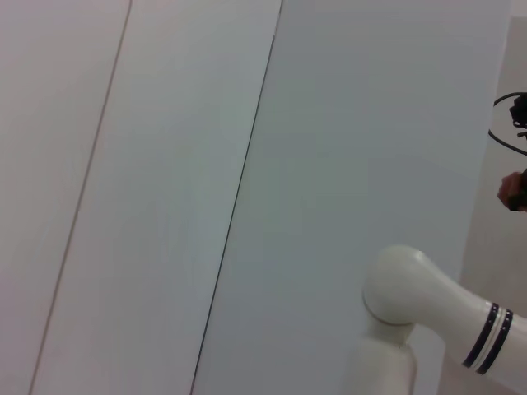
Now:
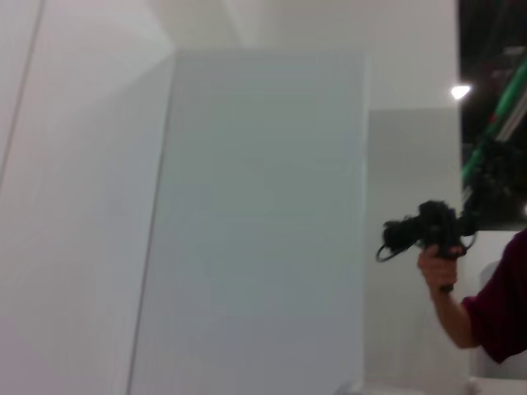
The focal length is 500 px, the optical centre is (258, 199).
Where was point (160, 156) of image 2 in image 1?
[271, 35]
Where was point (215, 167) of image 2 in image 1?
[328, 53]
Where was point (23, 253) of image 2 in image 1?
[136, 113]
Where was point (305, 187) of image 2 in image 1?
[425, 85]
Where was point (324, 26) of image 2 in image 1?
out of view
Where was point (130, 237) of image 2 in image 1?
[233, 117]
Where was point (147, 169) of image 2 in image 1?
[258, 48]
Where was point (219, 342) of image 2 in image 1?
[308, 234]
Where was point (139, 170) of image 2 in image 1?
[250, 47]
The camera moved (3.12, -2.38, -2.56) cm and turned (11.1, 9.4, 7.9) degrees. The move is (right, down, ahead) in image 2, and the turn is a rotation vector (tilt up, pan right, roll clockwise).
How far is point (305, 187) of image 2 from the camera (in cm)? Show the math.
Match in image 1: (425, 85)
Lens distortion: small
With the camera's turn undone = (425, 85) rotated by (-11.1, -9.4, -7.9) degrees = (325, 171)
Disparity in x = 325 - 305 = 20 px
Pixels from centre = 325 - 258 = 67 px
Depth = (focal length · move right - pixels from centre · move ahead) / disparity = (500 · 3.12 - 67 · (-2.56)) / 20 = (1560 - (-171.52)) / 20 = 1731.52 / 20 = 86.6 cm
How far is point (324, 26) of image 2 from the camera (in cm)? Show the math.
Match in image 1: out of view, so can't triangulate
Depth by eye ≈ 188.3 cm
